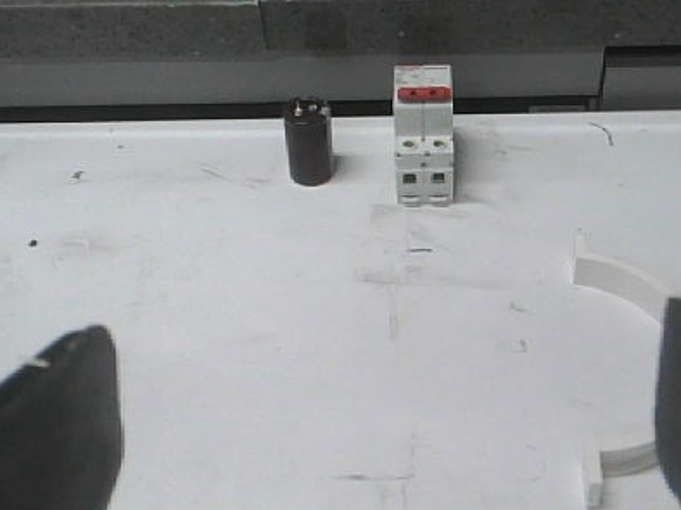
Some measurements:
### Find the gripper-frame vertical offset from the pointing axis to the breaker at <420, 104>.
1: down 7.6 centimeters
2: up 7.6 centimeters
1

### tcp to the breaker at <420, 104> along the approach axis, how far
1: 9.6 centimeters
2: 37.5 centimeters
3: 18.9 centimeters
2

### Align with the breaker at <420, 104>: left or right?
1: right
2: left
1

